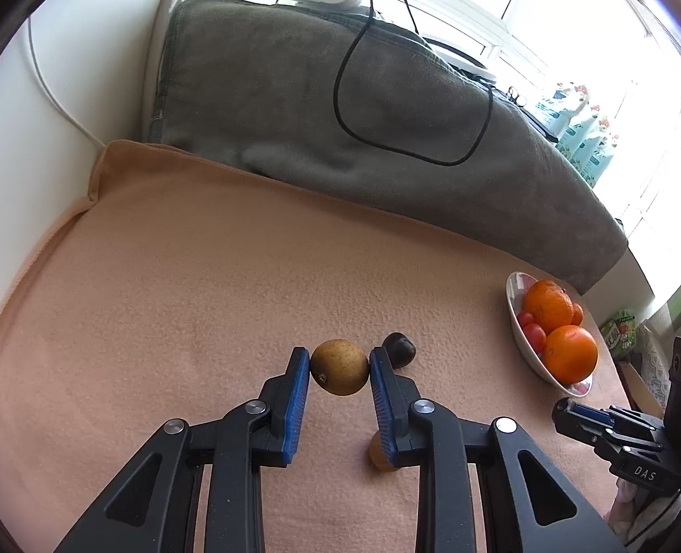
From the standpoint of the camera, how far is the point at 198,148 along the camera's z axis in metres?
0.24

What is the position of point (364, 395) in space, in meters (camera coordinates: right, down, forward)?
(0.015, 0.075, 0.160)

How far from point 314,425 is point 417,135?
26.3 centimetres

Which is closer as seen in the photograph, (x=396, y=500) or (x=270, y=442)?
(x=270, y=442)

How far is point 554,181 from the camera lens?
0.862 ft

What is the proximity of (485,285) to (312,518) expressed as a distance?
0.30m

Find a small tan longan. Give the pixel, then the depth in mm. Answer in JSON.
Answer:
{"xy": [339, 366], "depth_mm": 108}

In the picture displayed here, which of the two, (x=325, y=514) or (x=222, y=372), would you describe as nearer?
(x=325, y=514)

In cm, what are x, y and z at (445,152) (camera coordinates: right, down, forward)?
(10.9, -12.9, 24.9)

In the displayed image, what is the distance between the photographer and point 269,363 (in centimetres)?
15.3

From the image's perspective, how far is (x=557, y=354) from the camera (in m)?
0.20

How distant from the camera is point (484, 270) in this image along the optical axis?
31.7 centimetres

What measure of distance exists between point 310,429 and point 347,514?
0.05m

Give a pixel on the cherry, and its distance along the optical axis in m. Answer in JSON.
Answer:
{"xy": [401, 348], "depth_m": 0.176}

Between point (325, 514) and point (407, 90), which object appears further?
point (407, 90)

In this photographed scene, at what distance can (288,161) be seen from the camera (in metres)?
0.26

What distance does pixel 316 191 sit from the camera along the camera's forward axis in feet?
0.91

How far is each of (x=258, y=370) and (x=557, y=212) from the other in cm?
42.2

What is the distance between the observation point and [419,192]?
0.27 meters
